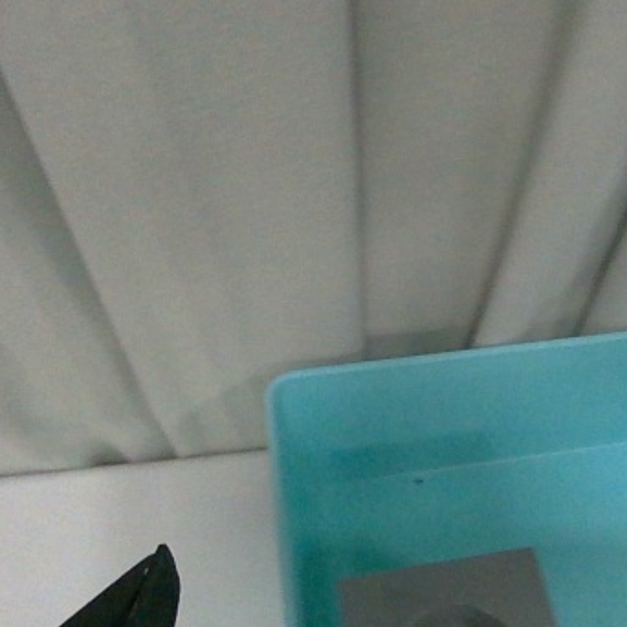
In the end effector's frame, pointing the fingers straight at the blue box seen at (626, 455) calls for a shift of 13.0 cm right and 17.5 cm down.
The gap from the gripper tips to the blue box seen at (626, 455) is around 36.1 cm.
